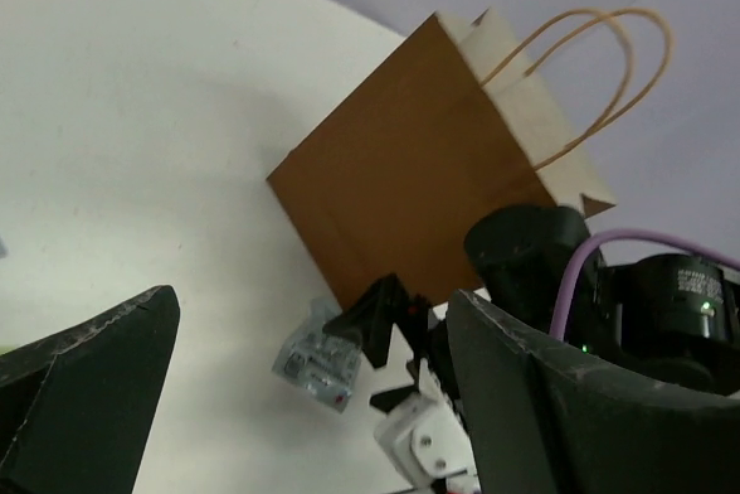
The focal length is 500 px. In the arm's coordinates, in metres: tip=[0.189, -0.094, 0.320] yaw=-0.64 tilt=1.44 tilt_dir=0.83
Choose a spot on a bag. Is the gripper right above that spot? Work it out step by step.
Bag: pixel (433, 146)
Where the gripper would land: (78, 429)
Offset right in the image: about 0.182 m
Offset up in the image: about 0.215 m
Image right, in the arm's axes = (cos(yaw), sin(yaw)) = (cos(-0.64), sin(-0.64)) = (0.802, -0.597)
Image up, in the arm's axes = (-sin(yaw), cos(yaw)) = (0.597, 0.802)
Move = offset right * image right + offset up * image up = 0.182 * (0.802, -0.597) + 0.215 * (0.597, 0.802) = (0.274, 0.064) m
New position = tip + move = (0.189, -0.094) + (0.274, 0.064) = (0.463, -0.030) m
Distance to move = sqrt(0.274^2 + 0.064^2) = 0.281 m
Lined up (within 0.02 m)? 0.281 >= 0.02, so no
